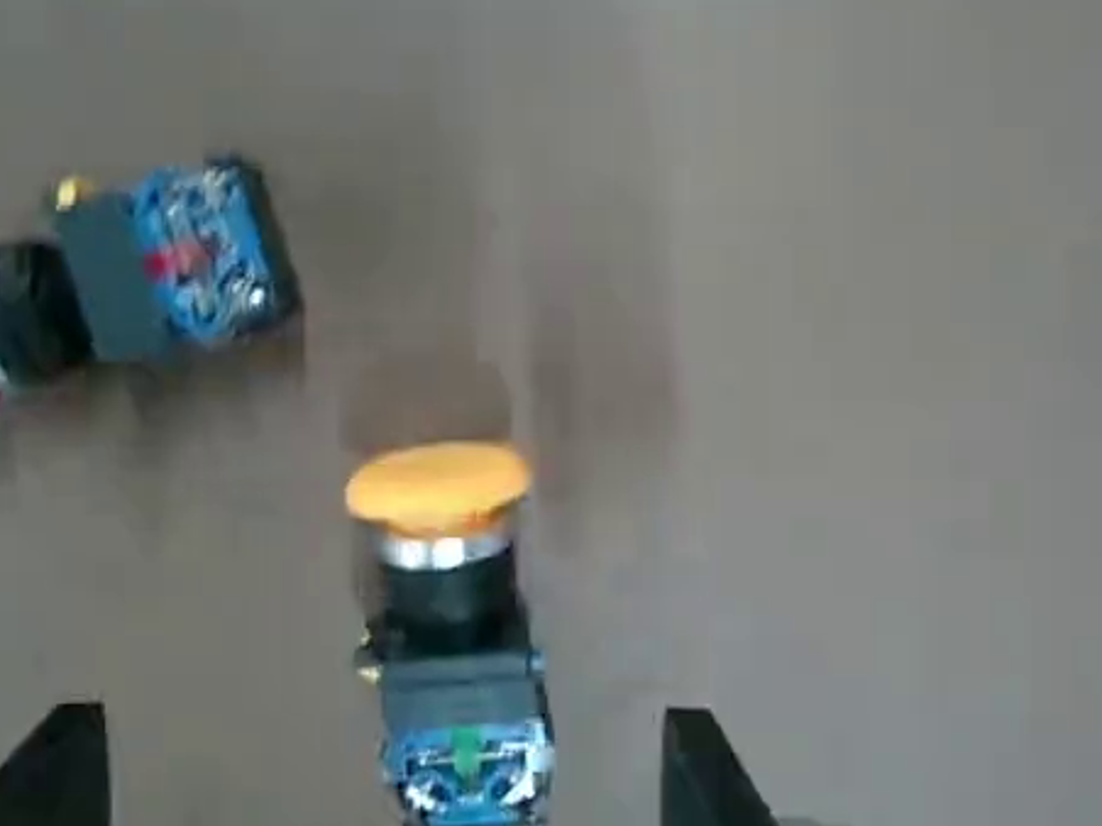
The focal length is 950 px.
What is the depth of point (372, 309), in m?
0.209
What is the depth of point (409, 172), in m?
0.204
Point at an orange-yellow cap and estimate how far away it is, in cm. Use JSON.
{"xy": [445, 487], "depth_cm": 18.4}
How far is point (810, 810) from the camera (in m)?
0.220
